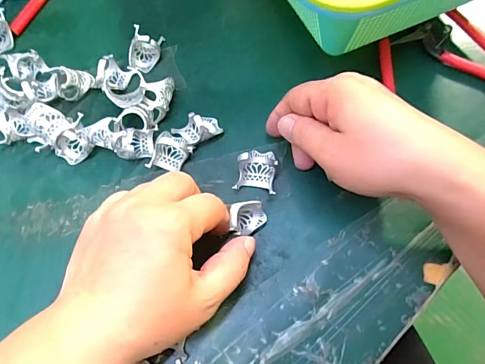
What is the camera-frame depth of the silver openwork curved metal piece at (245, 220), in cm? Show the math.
Opposite edges: (229, 218), (267, 218)
Physical size across the line of sight ≈ 2.5 cm
Size in pixels = 267 - 229 = 38 px
Focal length ≈ 380 px
Distance = focal length * physical size / size in pixels = 380 * 2.5 / 38 = 25.0 cm
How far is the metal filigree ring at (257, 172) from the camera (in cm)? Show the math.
Opposite edges: (237, 165), (278, 165)
Physical size across the line of sight ≈ 2.9 cm
Size in pixels = 278 - 237 = 41 px
Distance = focal length * physical size / size in pixels = 380 * 2.9 / 41 = 26.9 cm
